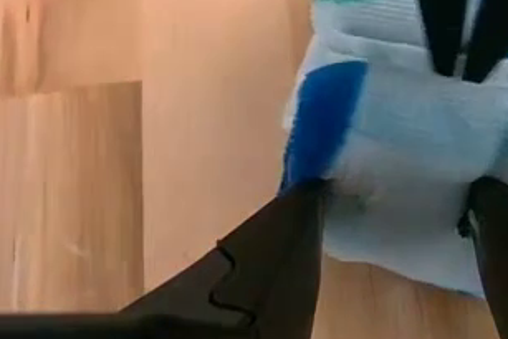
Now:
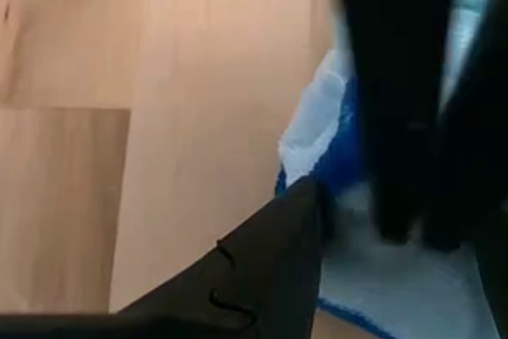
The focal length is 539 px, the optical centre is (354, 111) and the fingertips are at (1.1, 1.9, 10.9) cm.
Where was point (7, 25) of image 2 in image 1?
[29, 24]
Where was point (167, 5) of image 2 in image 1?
out of view
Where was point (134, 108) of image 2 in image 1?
[144, 80]
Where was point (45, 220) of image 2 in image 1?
[83, 182]
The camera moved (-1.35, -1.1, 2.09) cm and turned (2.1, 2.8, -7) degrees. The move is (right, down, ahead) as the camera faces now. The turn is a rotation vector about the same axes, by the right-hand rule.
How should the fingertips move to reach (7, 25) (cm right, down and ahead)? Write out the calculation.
In image 1: (29, 24)
Lens distortion: small
Without the rotation = (29, 24) rotated by (-2.1, -2.8, 7) degrees = (7, 0)
Shift in y = 0 - 25 = -25 px
Pixels from centre = 0 - 111 = -111 px
Depth = (focal length × move down - pixels from centre × move ahead) / shift = (539 × (-1.1) - (-111) × 2.09) / (-25) = (-592.9 - (-231.99)) / (-25) = -360.91 / (-25) = 14.4 cm
Right of the camera = (x - centre x) × depth / focal length = (7 - 354) × 14.4 / 539 = -9.3 cm
Down from the camera = (y - centre y) × depth / focal length = (25 - 111) × 14.4 / 539 = -2.3 cm
From the fingertips = (right, down, depth) - fingertips = (-9.3, -2.3, 14.4) - (1.1, 1.9, 10.9) = (-10.4, -4.2, 3.5) cm
Between the fingers? no
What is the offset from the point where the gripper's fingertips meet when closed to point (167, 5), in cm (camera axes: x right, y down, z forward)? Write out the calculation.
In image 1: out of view, so can't triangulate
Depth ≈ 15.3 cm
Right of the camera = (x - centre x) × depth / focal length = (167 - 354) × 15.3 / 539 = -5.3 cm
Down from the camera = (y - centre y) × depth / focal length = (5 - 111) × 15.3 / 539 = -3.0 cm
From the fingertips = (right, down, depth) - fingertips = (-5.3, -3.0, 15.3) - (1.1, 1.9, 10.9) = (-6.4, -4.9, 4.4) cm
Between the fingers? no
